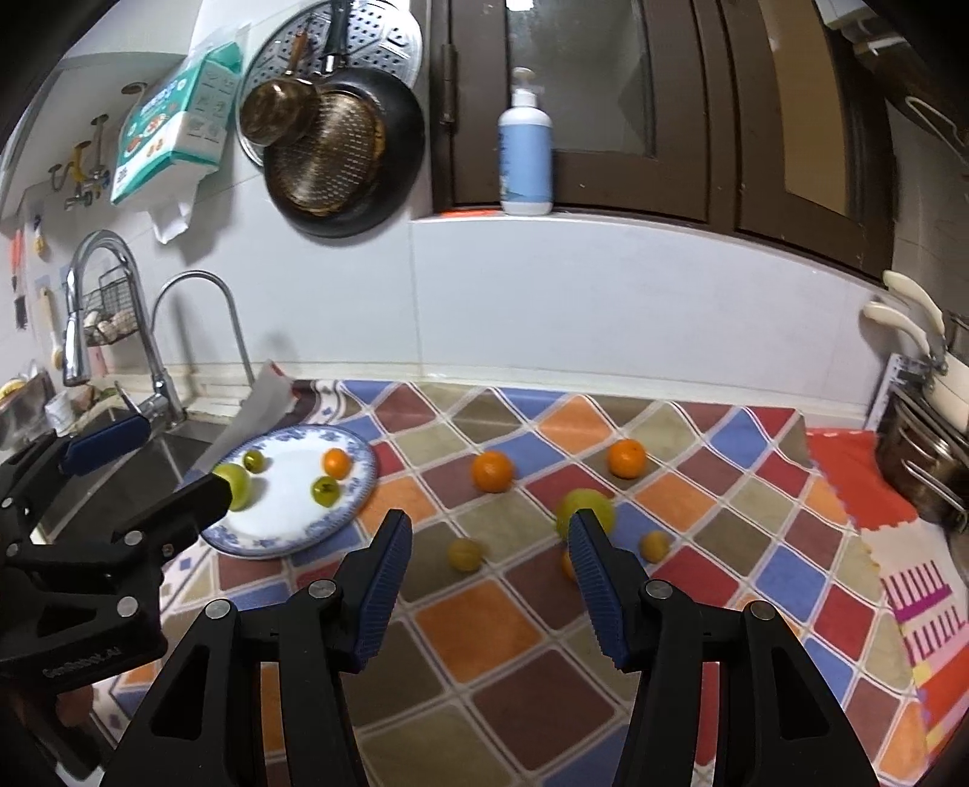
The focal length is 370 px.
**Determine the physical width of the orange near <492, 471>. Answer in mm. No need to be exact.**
41 mm

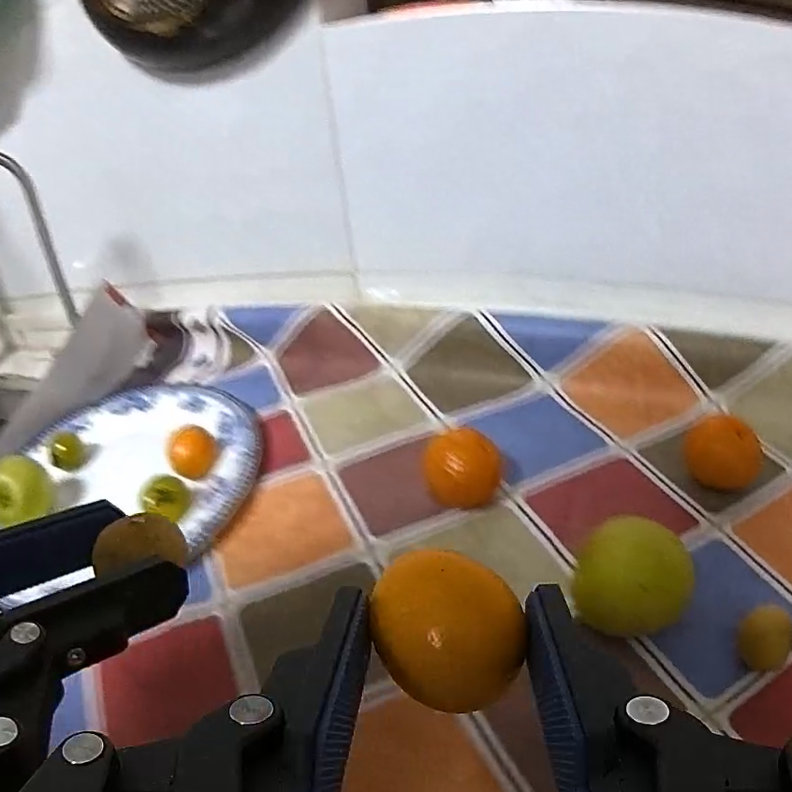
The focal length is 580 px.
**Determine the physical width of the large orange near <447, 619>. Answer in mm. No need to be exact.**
34 mm

